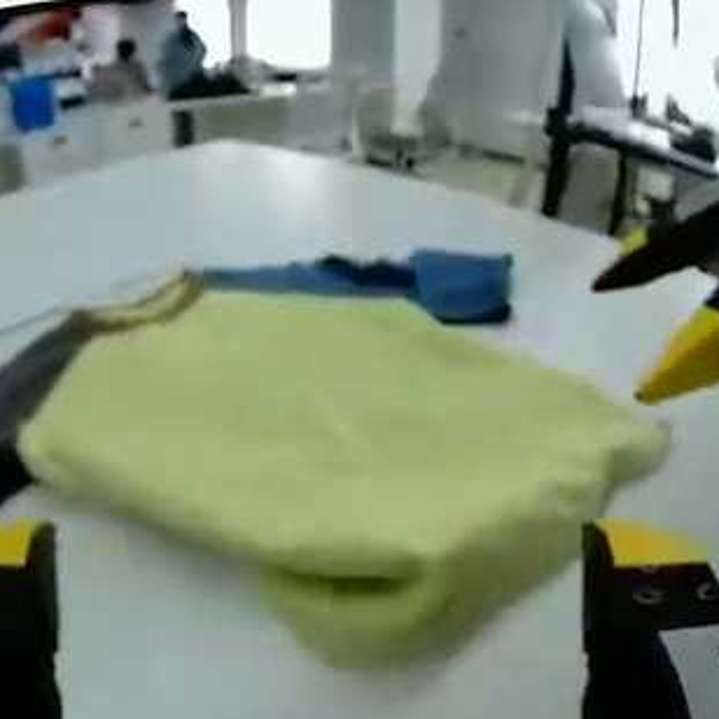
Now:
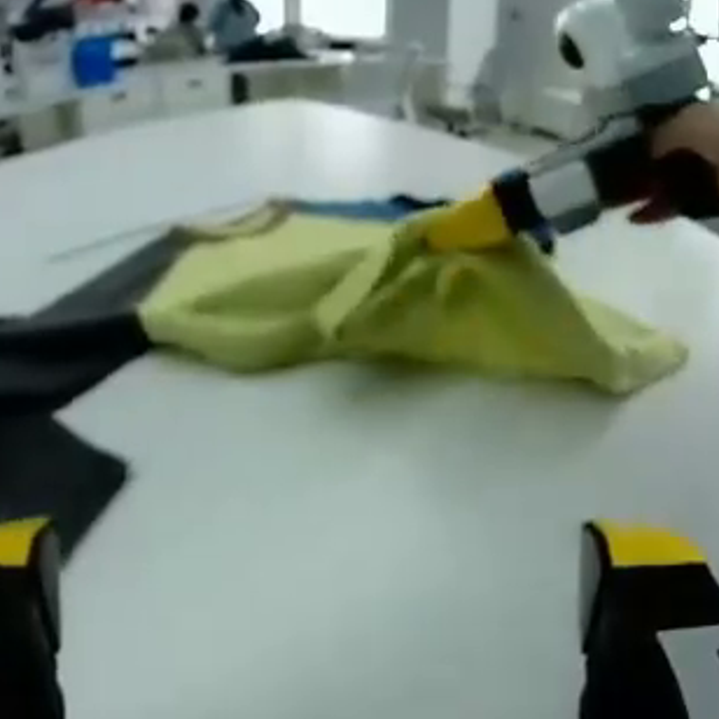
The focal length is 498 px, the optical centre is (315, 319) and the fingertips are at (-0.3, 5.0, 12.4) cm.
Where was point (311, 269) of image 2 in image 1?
[224, 366]
